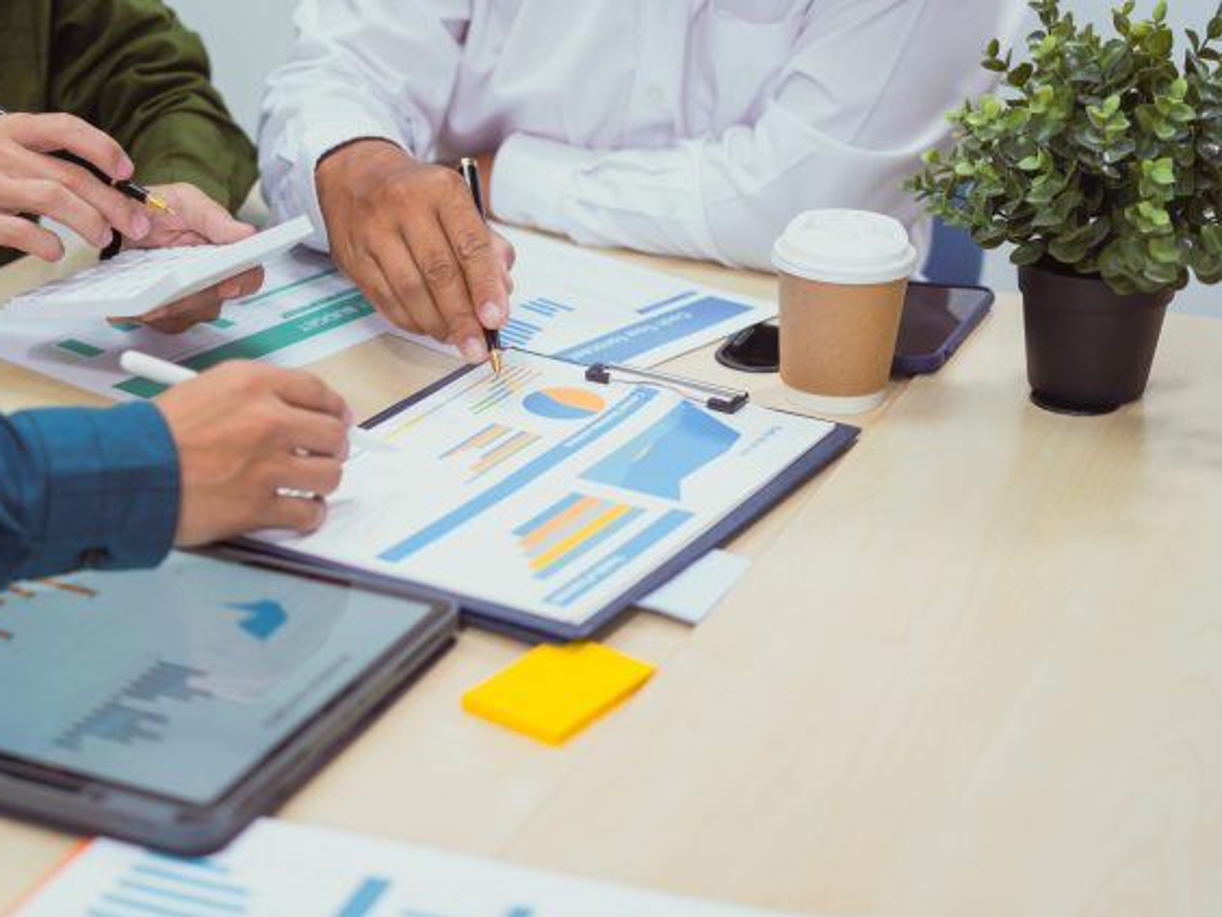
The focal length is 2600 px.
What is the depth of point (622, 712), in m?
1.003
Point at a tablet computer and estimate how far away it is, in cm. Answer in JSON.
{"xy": [81, 688], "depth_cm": 98.8}
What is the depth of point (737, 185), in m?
1.427
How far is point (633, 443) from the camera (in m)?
1.168
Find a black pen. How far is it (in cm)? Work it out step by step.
Position in the image: (479, 204)
Endpoints: (469, 157), (499, 373)
Apparent span = √((499 − 469)² + (373 − 157)²) = 218 px
Physical span ≈ 11.1 cm
Distance = focal length × physical span ÷ apparent span = 2600 × 11.1 ÷ 218 = 132.4 cm
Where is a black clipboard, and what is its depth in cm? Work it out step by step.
Position in the image: (627, 597)
Endpoints: (241, 545), (852, 445)
Apparent span = √((852 − 241)² + (545 − 445)²) = 619 px
Physical span ≈ 25.7 cm
Distance = focal length × physical span ÷ apparent span = 2600 × 25.7 ÷ 619 = 107.9 cm
